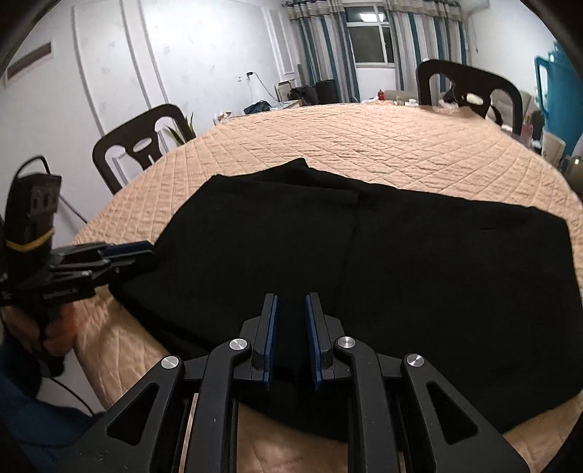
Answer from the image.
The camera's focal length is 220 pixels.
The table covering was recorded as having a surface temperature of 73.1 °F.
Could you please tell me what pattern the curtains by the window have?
Vertical stripes
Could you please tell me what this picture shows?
A black garment is spread out on a cloth-covered table, with dark gripper fingers in the foreground and another hand-held device at the left.
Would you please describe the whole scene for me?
A large table with a peach-coloured covering fills much of the view, and a black garment lies across it. Dark gripper fingers reach in from the bottom, while a hand holds another black device at the left. Black chairs stand around the table, and there is a window with curtains in the background.
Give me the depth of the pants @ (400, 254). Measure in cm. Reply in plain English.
The depth is 13.4 cm.
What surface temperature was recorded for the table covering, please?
73.1 °F
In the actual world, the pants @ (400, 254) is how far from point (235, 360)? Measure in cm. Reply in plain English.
Estimated: 11.7 cm.
